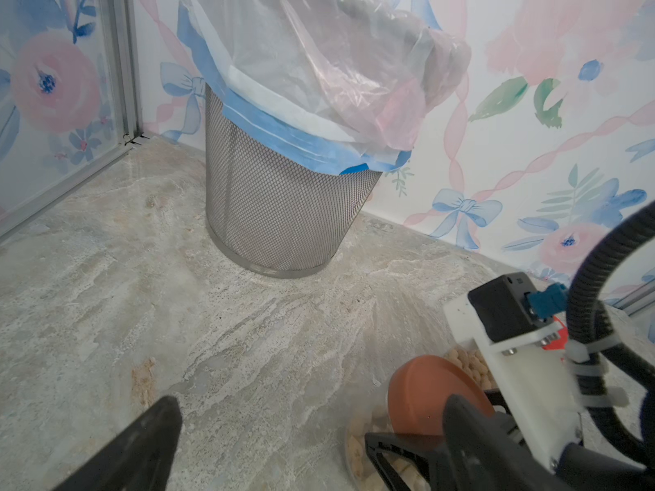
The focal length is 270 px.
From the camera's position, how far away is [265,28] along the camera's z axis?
18.6 cm

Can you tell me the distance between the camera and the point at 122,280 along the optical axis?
0.296m

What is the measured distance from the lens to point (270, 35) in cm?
18.8

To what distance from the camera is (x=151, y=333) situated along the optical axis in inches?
10.60

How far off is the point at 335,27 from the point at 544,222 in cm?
63.3

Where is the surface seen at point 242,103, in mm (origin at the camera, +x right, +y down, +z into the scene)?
(-68, -105, 215)

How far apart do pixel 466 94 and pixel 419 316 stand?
0.356 m

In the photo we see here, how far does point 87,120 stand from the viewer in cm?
43.3

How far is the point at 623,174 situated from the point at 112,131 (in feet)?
3.131

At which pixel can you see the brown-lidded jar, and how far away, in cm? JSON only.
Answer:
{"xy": [429, 393], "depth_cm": 20.5}

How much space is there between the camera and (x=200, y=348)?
27.7 centimetres

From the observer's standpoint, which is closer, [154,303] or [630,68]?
[154,303]

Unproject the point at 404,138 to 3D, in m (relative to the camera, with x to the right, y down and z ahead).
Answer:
(0.071, -0.093, 0.264)

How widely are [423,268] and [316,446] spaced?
346 mm

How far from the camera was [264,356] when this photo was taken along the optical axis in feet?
0.969

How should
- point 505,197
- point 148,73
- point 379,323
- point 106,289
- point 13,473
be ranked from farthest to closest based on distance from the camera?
point 505,197 → point 148,73 → point 379,323 → point 106,289 → point 13,473

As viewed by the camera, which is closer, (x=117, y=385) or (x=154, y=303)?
(x=117, y=385)

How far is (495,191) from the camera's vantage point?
0.579 meters
